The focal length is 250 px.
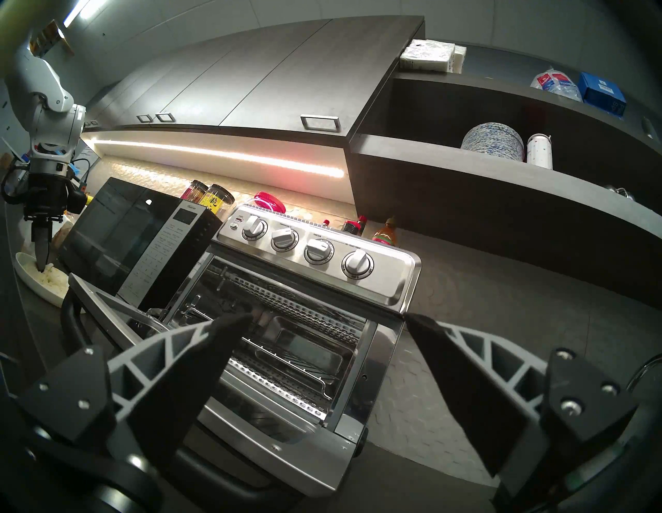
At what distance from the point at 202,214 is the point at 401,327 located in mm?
444

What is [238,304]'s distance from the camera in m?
0.437

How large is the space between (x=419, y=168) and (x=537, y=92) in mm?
504

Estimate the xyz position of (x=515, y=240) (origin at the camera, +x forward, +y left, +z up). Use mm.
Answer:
(632, -510, 26)

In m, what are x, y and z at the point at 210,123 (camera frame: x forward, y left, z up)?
(0.798, 0.395, 0.429)

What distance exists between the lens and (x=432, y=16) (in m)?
1.337

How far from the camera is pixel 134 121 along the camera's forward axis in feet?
3.391

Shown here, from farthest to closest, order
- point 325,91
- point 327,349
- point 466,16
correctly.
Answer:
point 466,16
point 325,91
point 327,349

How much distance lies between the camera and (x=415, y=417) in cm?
57.5

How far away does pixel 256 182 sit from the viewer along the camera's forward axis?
3.513ft

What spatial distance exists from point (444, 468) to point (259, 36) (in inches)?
74.61

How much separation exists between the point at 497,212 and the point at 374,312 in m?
0.448

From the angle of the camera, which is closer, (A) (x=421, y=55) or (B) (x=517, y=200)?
(B) (x=517, y=200)

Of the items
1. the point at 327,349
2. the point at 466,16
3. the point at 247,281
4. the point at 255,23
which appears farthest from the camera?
the point at 255,23

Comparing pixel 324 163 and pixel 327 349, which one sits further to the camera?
pixel 324 163

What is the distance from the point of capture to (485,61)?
50.42 inches

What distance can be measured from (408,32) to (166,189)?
1.329 meters

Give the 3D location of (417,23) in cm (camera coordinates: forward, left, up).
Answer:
(87.9, -37.2, 93.9)

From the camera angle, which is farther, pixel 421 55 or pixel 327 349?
pixel 421 55

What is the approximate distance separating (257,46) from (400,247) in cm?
116.8

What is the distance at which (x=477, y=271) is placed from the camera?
714 millimetres

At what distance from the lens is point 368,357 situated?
344mm

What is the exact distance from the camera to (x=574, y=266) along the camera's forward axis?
591mm
